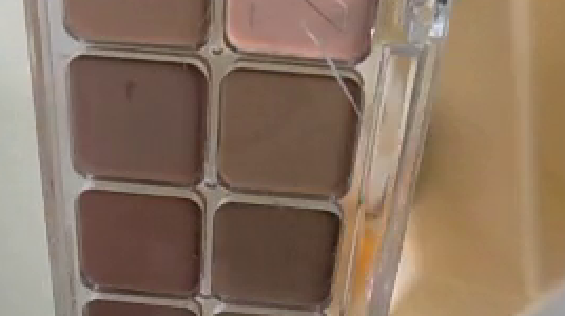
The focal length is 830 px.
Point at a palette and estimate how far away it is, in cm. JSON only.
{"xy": [237, 24], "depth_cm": 10.2}
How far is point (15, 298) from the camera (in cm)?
29.5
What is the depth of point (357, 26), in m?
0.101
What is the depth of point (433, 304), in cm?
41.0
